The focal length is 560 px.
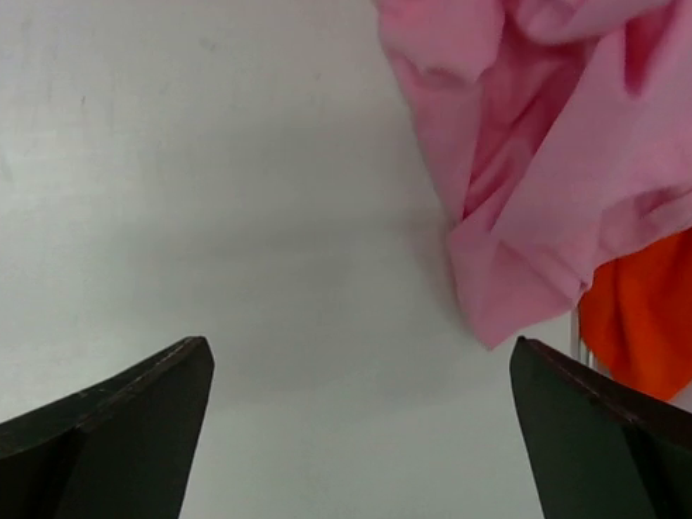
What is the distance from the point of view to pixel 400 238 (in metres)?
0.267

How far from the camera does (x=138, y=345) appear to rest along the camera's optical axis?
0.778 ft

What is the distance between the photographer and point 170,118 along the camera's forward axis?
0.750ft

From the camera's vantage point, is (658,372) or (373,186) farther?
(658,372)

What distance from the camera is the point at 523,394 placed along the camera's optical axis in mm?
137

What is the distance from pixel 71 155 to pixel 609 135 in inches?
7.91

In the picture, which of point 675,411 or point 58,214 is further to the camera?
point 58,214

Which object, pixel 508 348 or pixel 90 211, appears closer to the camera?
pixel 90 211

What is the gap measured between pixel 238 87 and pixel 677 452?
21.0cm

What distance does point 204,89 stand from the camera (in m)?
0.231

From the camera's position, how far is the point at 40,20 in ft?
0.688

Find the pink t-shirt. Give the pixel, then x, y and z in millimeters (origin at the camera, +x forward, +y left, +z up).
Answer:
(587, 149), at (194, -85, 39)

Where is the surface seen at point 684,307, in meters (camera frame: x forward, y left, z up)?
(0.287, -0.179, -0.025)

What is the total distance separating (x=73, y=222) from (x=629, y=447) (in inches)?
8.33

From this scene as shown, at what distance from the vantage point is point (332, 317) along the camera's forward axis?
0.263 m

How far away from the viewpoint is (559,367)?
0.377ft

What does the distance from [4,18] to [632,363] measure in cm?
34.6

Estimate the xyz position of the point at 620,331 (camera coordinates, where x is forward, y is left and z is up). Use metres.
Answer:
(0.317, -0.160, -0.042)
